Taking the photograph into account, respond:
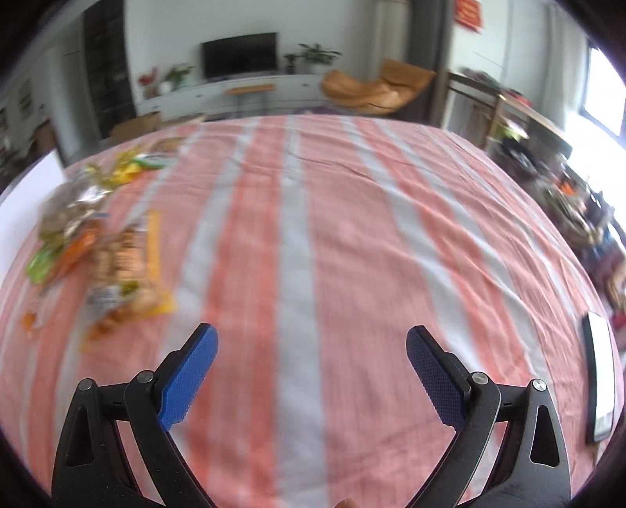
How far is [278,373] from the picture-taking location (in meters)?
0.128

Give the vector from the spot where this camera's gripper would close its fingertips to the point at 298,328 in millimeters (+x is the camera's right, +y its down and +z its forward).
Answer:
(-8, 7, 18)

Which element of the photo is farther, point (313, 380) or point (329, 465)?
point (313, 380)

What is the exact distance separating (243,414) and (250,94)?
2.766 m

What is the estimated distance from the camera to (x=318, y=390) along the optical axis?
0.397 ft

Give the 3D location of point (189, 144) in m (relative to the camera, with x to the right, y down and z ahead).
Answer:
(-0.212, -0.202, 0.355)

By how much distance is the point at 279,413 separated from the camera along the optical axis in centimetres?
11.2

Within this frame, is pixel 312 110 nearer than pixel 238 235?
No

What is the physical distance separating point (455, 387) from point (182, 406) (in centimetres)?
9.6

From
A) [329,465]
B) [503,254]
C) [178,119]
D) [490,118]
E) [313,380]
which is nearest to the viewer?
[329,465]

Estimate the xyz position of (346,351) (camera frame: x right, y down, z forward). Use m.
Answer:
(0.022, 0.056, 0.137)

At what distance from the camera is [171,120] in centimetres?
210.8

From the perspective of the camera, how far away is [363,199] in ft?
0.787

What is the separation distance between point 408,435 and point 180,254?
21.4cm

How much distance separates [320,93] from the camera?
213.4 cm

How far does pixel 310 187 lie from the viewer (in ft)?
0.825

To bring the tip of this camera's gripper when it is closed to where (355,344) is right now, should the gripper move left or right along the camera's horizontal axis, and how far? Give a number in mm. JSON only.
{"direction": "right", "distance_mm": 27}

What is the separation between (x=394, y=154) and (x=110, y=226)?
15.82 inches

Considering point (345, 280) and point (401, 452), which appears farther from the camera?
point (345, 280)

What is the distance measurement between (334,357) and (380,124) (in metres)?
0.479

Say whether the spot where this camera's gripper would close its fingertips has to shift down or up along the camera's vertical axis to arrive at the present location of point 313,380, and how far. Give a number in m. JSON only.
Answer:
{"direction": "down", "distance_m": 0.033}

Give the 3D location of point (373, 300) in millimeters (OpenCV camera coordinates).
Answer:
(44, 29, 161)

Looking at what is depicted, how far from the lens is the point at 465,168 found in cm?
32.0

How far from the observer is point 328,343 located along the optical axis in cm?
14.1

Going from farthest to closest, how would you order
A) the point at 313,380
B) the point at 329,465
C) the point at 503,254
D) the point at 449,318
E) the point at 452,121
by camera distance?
the point at 452,121
the point at 503,254
the point at 449,318
the point at 313,380
the point at 329,465

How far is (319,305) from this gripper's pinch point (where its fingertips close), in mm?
31

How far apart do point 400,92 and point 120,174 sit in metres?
1.911
